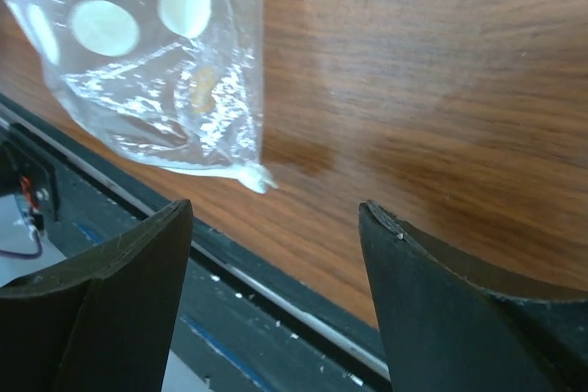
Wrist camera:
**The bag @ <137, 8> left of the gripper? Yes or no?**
yes

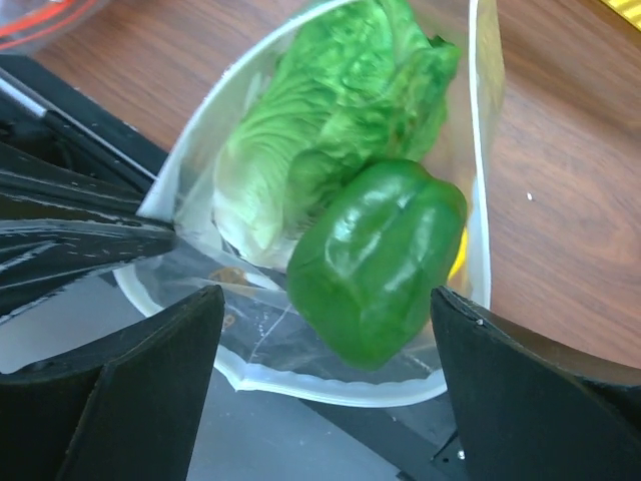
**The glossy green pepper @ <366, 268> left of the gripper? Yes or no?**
no

